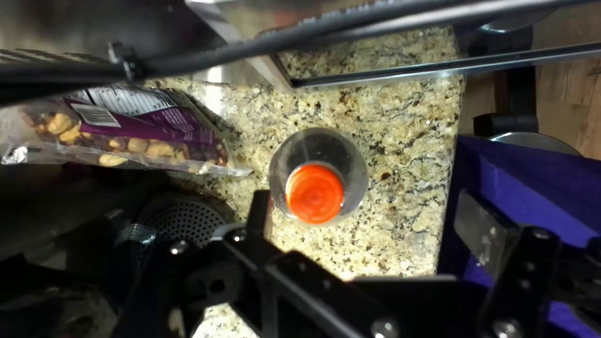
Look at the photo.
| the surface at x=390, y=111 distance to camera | 381 millimetres |
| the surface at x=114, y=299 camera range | 244 millimetres |
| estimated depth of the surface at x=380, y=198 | 394 millimetres |
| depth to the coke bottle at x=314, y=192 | 166 millimetres |
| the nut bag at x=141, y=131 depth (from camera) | 288 millimetres |
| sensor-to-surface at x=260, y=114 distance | 389 millimetres |
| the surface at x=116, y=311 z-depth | 235 millimetres |
